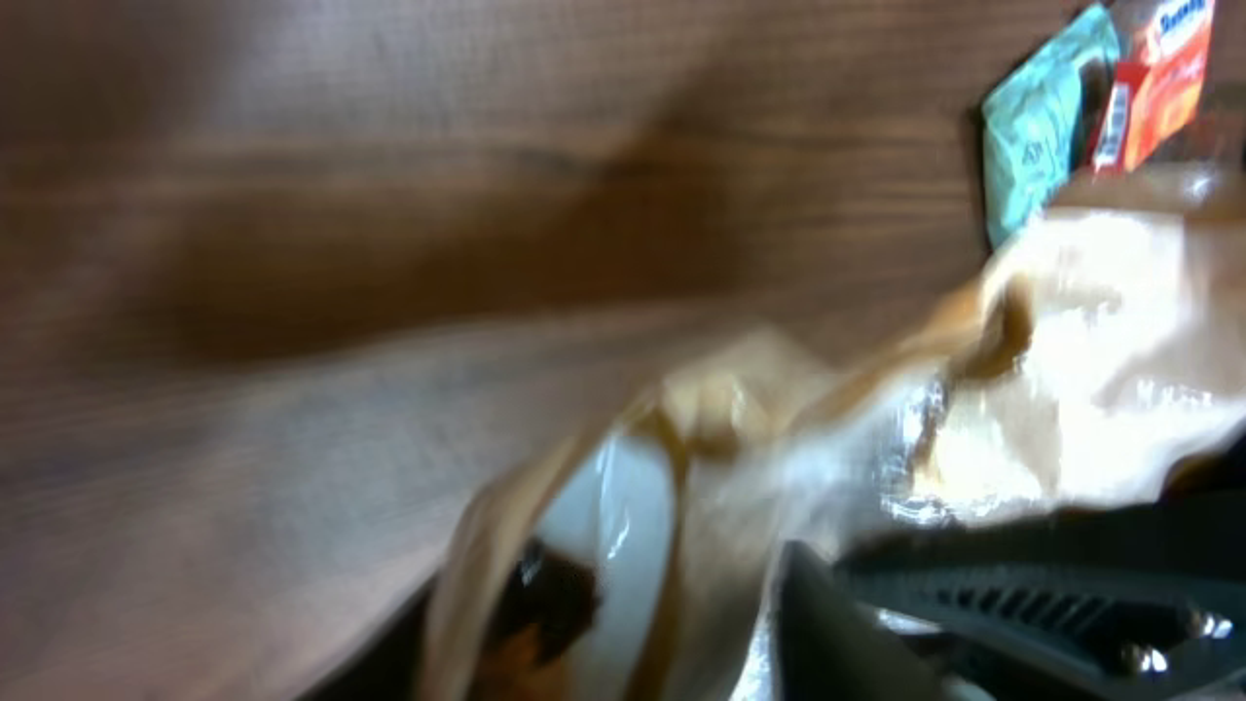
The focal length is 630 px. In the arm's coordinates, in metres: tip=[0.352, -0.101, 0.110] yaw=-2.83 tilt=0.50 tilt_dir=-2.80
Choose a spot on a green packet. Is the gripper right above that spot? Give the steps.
Green packet: at (1036, 108)
Spot straight below the gripper: (431, 314)
Error right in the image ≈ 0.259 m
Error up in the image ≈ 0.053 m
Image right, in the arm's axes = (cos(yaw), sin(yaw)) = (cos(-2.83), sin(-2.83)) = (-0.952, -0.307)
Image up, in the arm's axes = (-sin(yaw), cos(yaw)) = (0.307, -0.952)
Move = error right * image right + error up * image up = 0.259 * (-0.952, -0.307) + 0.053 * (0.307, -0.952) = (-0.230, -0.130) m
Goal = tip + move = (0.352, -0.101) + (-0.230, -0.130) = (0.122, -0.231) m
Distance to move = sqrt((-0.230)^2 + (-0.130)^2) = 0.264 m
Lined up (within 0.02 m)? 0.264 >= 0.02, so no
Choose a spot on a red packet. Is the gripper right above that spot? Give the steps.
Red packet: at (1157, 86)
Spot straight below the gripper: (431, 314)
Error right in the image ≈ 0.334 m
Error up in the image ≈ 0.061 m
Image right, in the arm's axes = (cos(yaw), sin(yaw)) = (cos(-2.83), sin(-2.83)) = (-0.952, -0.307)
Image up, in the arm's axes = (-sin(yaw), cos(yaw)) = (0.307, -0.952)
Move = error right * image right + error up * image up = 0.334 * (-0.952, -0.307) + 0.061 * (0.307, -0.952) = (-0.299, -0.161) m
Goal = tip + move = (0.352, -0.101) + (-0.299, -0.161) = (0.053, -0.262) m
Distance to move = sqrt((-0.299)^2 + (-0.161)^2) = 0.340 m
Lined up (within 0.02 m)? 0.340 >= 0.02, so no
